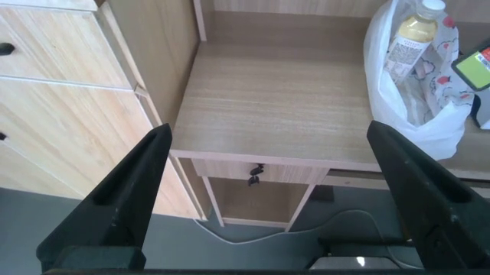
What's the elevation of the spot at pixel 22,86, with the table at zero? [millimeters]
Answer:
Its height is 85 millimeters.
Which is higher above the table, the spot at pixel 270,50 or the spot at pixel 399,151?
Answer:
It's the spot at pixel 399,151.
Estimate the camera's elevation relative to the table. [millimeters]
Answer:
The camera is at 411 millimeters.
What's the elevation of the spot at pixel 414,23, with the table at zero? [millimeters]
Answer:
Its height is 147 millimeters.
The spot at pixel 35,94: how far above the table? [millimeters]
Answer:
Its height is 66 millimeters.
